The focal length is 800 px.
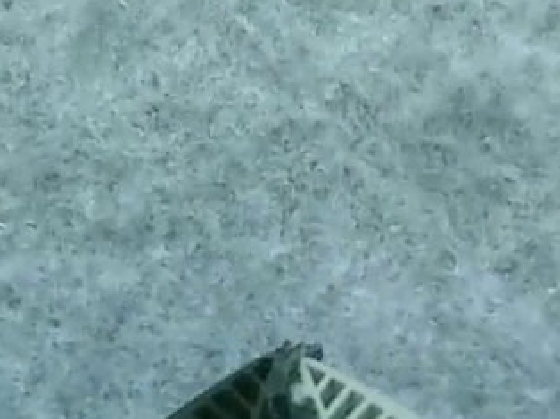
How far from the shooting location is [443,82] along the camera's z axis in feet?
0.461

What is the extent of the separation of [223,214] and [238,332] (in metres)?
0.021

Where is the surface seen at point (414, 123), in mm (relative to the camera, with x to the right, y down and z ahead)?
(24, -15, 140)

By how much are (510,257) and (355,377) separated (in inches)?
1.32

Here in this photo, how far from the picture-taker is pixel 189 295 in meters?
0.140

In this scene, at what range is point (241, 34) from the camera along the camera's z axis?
0.146 m

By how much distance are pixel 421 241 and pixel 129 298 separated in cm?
5.2

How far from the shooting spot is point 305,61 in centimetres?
14.4

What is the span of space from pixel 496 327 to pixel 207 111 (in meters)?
0.063

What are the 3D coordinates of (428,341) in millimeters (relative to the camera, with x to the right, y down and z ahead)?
(25, 22, 134)

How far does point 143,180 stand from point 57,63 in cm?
2.7

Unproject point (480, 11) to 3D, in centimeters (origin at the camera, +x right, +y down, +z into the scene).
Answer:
(3.5, -3.5, 14.2)

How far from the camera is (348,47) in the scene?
14.4 centimetres

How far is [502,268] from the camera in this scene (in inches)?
5.30

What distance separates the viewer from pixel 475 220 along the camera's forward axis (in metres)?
0.136

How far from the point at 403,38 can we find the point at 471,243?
3.8 centimetres

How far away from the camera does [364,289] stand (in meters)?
0.137

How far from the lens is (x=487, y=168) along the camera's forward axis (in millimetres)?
138
